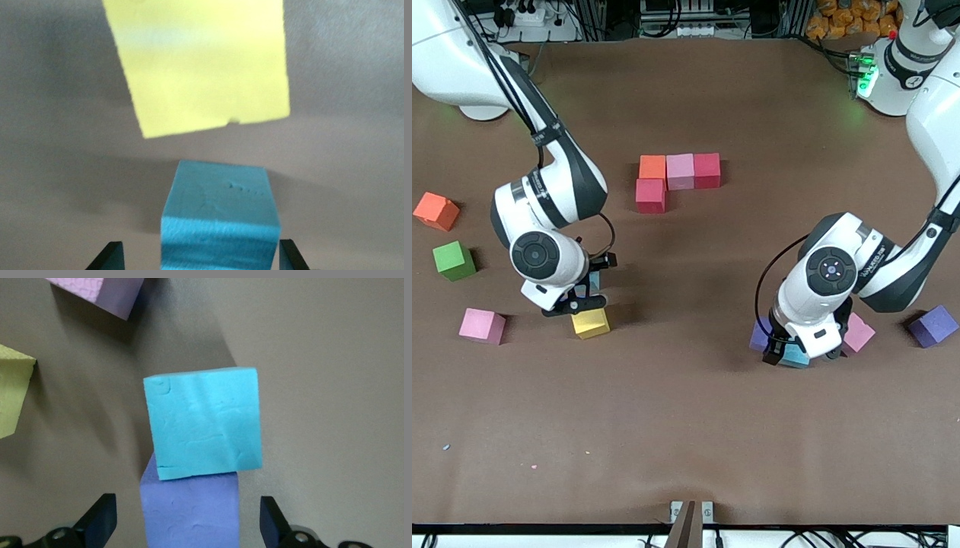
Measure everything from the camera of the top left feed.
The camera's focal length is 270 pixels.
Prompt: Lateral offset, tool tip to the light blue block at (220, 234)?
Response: Right by 1.1 centimetres

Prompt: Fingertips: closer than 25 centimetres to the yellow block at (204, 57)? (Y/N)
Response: Y

